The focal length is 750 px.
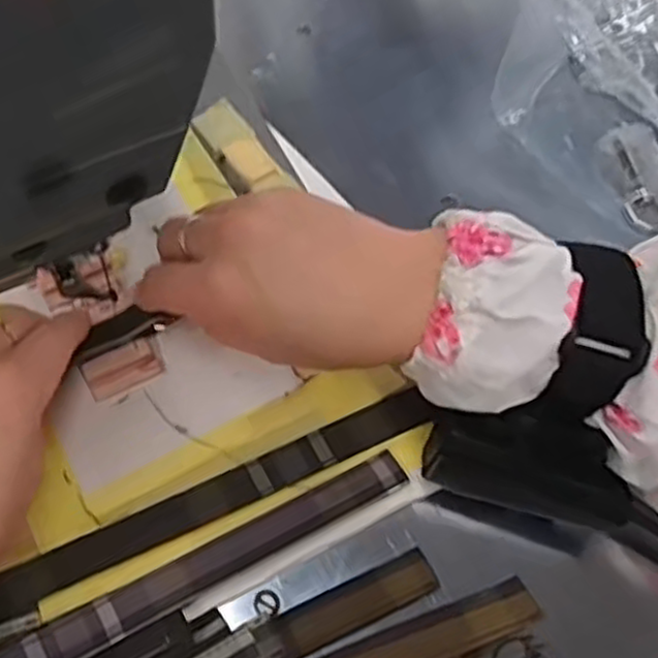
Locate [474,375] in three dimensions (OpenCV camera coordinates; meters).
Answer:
(0.047, 0.015, 0.258)

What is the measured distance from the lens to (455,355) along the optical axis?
25.7 centimetres

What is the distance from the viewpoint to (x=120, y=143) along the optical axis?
0.652ft

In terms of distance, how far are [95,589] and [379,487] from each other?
0.115 m

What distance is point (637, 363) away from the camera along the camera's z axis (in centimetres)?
26.5

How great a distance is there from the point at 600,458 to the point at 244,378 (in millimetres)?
140

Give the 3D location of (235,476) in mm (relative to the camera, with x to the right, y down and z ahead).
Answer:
(-38, 58, 292)

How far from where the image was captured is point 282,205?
0.910 ft

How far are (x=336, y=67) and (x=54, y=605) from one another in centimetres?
32.5

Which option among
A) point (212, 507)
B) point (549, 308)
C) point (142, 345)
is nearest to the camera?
point (549, 308)

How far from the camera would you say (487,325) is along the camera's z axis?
254 mm

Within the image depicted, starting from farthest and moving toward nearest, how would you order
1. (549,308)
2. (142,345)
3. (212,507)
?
(142,345)
(212,507)
(549,308)

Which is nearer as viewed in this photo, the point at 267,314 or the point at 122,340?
the point at 267,314

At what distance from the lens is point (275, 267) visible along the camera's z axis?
26.3 cm

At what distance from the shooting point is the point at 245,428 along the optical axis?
0.307 metres

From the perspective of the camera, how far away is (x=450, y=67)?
0.437 metres

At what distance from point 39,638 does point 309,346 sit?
14.0 centimetres

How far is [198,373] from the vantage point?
320 mm

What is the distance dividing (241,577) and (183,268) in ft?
0.388

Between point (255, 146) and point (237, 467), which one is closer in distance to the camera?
point (237, 467)

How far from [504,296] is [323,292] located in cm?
5.9

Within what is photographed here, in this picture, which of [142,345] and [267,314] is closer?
[267,314]

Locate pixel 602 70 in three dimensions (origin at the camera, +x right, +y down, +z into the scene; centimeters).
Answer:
(12.7, -12.3, 37.5)
